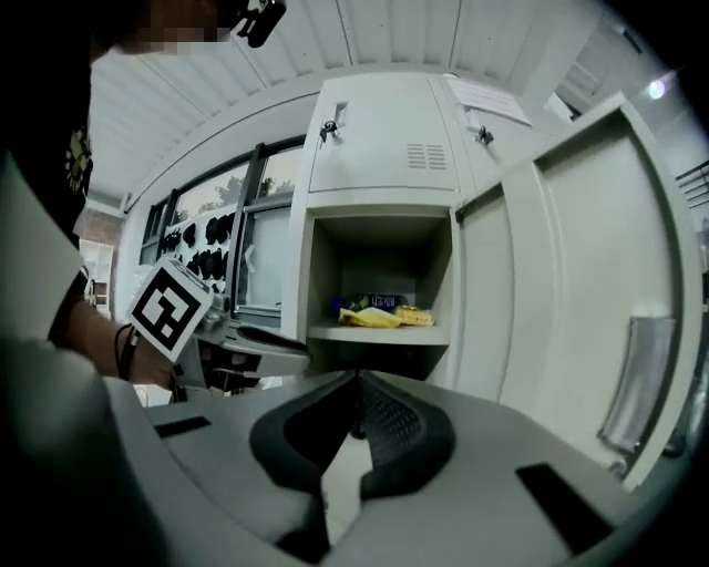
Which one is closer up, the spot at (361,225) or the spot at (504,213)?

The spot at (504,213) is nearer.

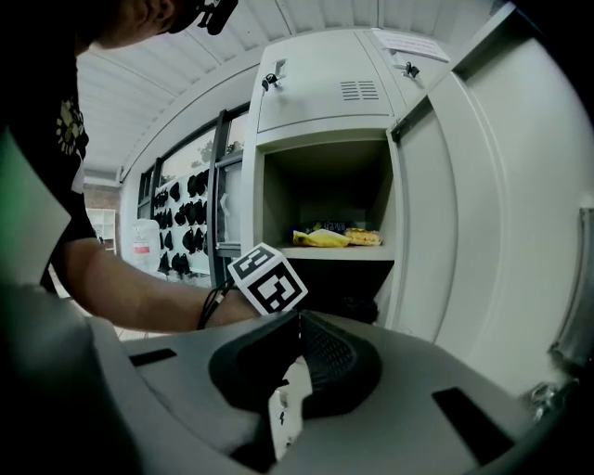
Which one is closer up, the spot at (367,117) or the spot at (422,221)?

The spot at (422,221) is nearer.

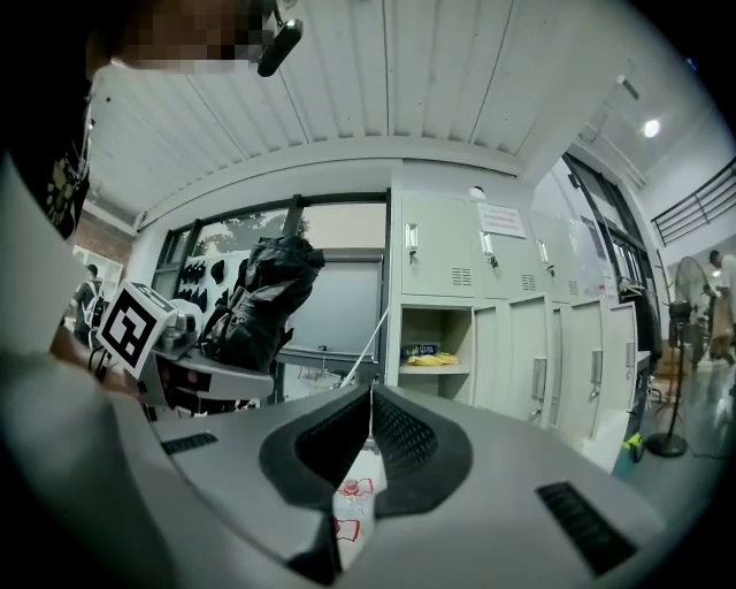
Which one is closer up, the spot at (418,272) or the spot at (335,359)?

The spot at (418,272) is nearer.

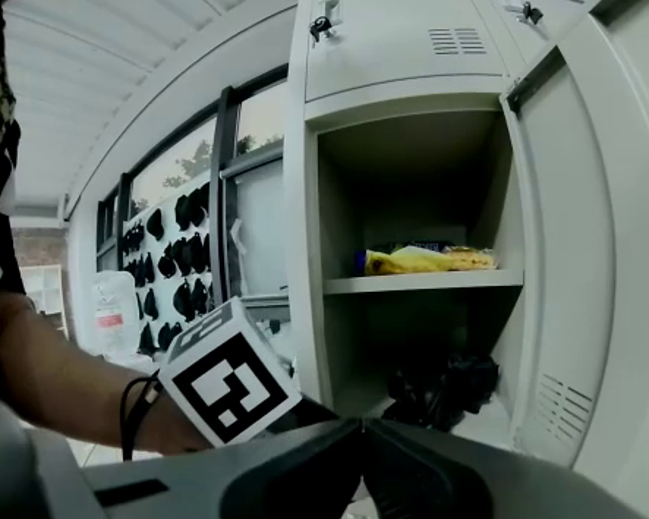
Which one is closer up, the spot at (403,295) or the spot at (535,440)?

The spot at (535,440) is nearer.

